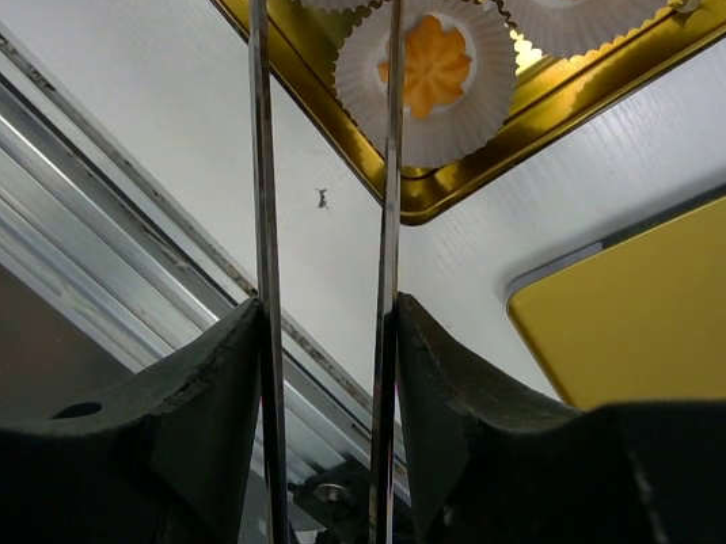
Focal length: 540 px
For the orange cookie seen at <437, 60>, the width is 1 inch.
